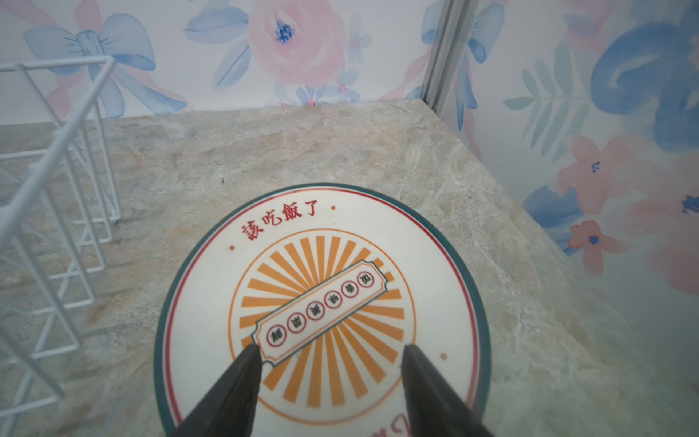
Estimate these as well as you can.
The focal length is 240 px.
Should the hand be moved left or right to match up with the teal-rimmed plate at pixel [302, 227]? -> left
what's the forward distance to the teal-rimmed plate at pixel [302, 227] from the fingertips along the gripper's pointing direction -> 10.5cm ahead.
